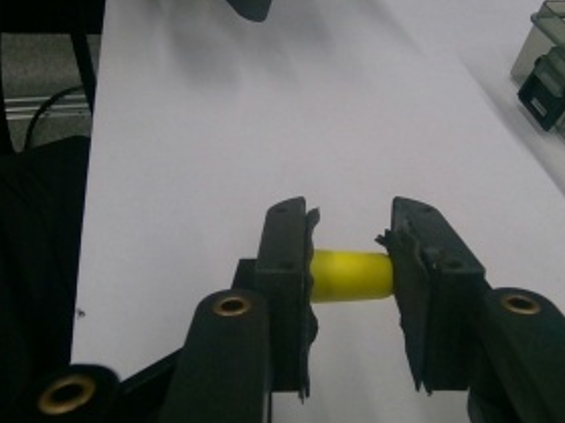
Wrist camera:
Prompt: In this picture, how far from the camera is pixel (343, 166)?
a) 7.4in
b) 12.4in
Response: a)

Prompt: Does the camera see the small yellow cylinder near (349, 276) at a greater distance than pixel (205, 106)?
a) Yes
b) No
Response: b)

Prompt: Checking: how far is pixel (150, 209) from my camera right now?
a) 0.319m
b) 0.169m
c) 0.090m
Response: b)

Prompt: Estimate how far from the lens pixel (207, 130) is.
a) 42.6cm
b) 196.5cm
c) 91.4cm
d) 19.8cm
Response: d)

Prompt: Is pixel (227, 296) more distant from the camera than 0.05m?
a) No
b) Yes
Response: b)

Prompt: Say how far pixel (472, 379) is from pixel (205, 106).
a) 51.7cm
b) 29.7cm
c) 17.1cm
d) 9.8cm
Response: c)

